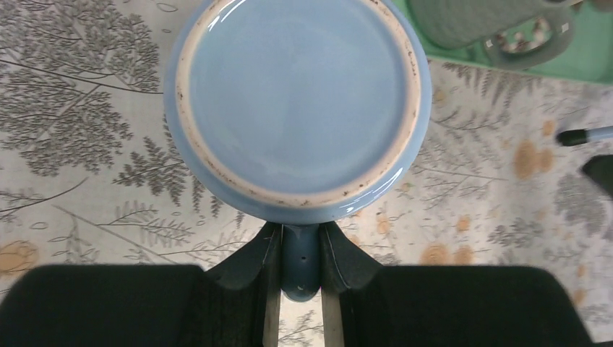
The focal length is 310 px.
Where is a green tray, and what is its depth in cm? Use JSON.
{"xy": [584, 64], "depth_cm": 38.4}
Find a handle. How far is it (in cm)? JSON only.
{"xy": [505, 61], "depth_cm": 27.6}
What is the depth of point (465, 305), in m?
0.032
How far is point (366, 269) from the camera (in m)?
0.079
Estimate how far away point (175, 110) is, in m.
0.109
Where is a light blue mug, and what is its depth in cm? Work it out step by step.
Pixel: (298, 84)
Opposite edges: (181, 31), (389, 186)
Span in the image = sqrt((389 - 181)^2 + (186 - 31)^2) = 259 px
True span: about 9.2 cm
Distance = focal length * true span / span in the image = 310 * 9.2 / 259 = 11.0 cm
